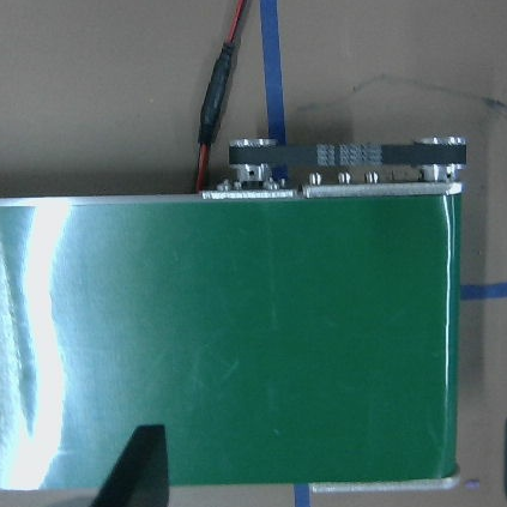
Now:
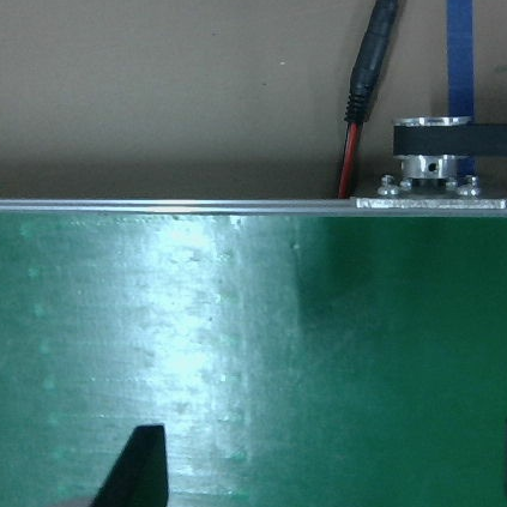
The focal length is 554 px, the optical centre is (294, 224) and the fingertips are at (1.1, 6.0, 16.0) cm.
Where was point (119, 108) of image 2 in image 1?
[21, 131]
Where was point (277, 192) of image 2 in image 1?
[149, 193]
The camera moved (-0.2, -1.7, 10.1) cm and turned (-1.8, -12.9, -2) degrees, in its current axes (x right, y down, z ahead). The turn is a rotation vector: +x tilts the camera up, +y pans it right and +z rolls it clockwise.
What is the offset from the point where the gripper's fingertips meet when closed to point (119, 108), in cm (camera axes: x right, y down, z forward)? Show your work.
Match in image 1: (21, 131)
Lens distortion: small
With the camera's turn undone = (21, 131) rotated by (1.8, 12.9, 2) degrees = (165, 114)
Disparity in x = 165 - 119 = 46 px
Pixels from centre = 165 - 294 = -129 px
Depth = (focal length * move right - pixels from centre * move ahead) / disparity = (554 * (-0.2) - (-129) * 10.1) / 46 = (-110.8 - (-1302.9)) / 46 = 1192.1 / 46 = 25.9 cm
Right of the camera = (x - centre x) * depth / focal length = (119 - 294) * 25.9 / 554 = -8.2 cm
Down from the camera = (y - centre y) * depth / focal length = (108 - 224) * 25.9 / 554 = -5.4 cm
From the fingertips = (right, down, depth) - fingertips = (-8.2, -5.4, 25.9) - (1.1, 6.0, 16.0) = (-9.3, -11.4, 9.9) cm
If I closed now, would that point be between the fingertips? no
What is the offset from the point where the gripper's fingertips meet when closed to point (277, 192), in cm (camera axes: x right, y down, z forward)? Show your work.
Match in image 1: (149, 193)
Lens distortion: small
With the camera's turn undone = (149, 193) rotated by (1.8, 12.9, 2) degrees = (278, 174)
Disparity in y = 174 - 192 = -18 px
Pixels from centre = 174 - 224 = -50 px
Depth = (focal length * move down - pixels from centre * move ahead) / disparity = (554 * (-1.7) - (-50) * 10.1) / (-18) = (-941.8 - (-505)) / (-18) = -436.8 / (-18) = 24.3 cm
Right of the camera = (x - centre x) * depth / focal length = (277 - 294) * 24.3 / 554 = -0.7 cm
Down from the camera = (y - centre y) * depth / focal length = (192 - 224) * 24.3 / 554 = -1.4 cm
From the fingertips = (right, down, depth) - fingertips = (-0.7, -1.4, 24.3) - (1.1, 6.0, 16.0) = (-1.8, -7.4, 8.3) cm
If I closed now, would that point be between the fingertips? no
